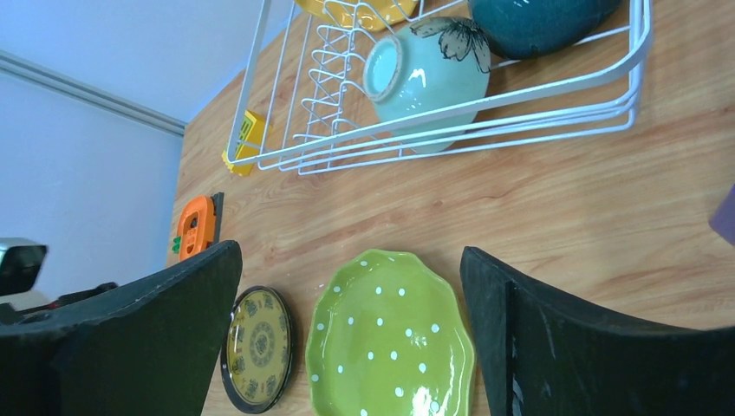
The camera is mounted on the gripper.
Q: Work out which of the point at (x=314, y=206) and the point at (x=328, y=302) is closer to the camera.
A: The point at (x=328, y=302)
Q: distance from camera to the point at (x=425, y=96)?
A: 28.0 cm
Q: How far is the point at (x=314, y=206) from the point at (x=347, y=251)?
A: 9.3 cm
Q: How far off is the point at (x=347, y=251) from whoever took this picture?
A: 42.4 cm
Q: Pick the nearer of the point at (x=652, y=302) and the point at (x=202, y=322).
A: The point at (x=202, y=322)
